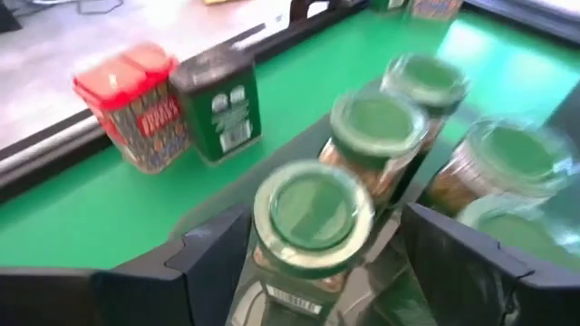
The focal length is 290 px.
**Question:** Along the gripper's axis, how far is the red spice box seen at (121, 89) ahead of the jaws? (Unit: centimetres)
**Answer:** Approx. 10.1 centimetres.

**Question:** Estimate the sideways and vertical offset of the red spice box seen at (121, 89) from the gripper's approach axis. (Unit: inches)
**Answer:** Left by 4.8 inches / up by 1.5 inches.

